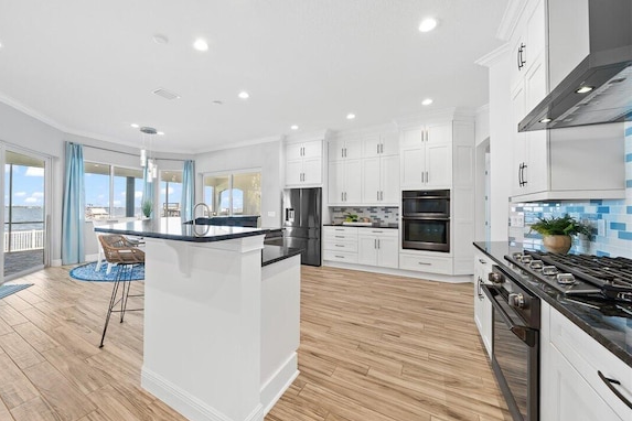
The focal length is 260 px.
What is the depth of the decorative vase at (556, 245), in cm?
175.7
